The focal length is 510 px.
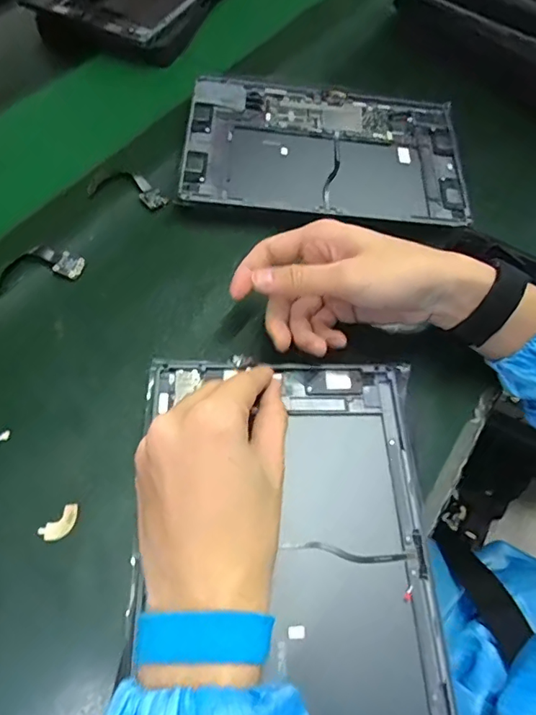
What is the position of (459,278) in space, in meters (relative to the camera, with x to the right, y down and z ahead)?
(0.126, -0.052, 0.335)

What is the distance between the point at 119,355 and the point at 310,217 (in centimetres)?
19.5

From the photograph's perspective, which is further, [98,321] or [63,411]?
[98,321]

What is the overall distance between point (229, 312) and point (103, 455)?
139 millimetres

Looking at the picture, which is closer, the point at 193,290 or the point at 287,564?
the point at 287,564

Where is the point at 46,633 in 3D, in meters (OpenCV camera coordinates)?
(-0.122, 0.152, 0.280)

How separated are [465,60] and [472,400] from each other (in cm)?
43.4

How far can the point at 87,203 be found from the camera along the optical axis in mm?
444

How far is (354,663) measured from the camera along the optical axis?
27.9cm

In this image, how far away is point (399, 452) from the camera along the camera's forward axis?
335 millimetres

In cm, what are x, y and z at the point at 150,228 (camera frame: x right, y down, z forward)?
(-10.1, -11.0, 43.7)

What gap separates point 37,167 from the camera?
510 mm

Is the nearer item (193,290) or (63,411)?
(63,411)

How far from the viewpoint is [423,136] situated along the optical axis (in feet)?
1.643

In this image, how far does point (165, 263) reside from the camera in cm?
42.6

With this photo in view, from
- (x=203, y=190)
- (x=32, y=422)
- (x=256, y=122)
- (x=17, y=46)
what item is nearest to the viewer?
(x=32, y=422)

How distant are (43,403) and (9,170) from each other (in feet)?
0.938

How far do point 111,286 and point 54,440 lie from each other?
0.437 ft

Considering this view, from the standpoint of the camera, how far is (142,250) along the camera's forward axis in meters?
0.427

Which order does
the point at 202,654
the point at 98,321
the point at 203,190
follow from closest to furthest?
the point at 202,654, the point at 98,321, the point at 203,190

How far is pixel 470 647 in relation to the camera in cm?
36.5

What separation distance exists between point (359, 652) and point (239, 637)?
10.4 cm

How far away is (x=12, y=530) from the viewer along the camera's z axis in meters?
0.307
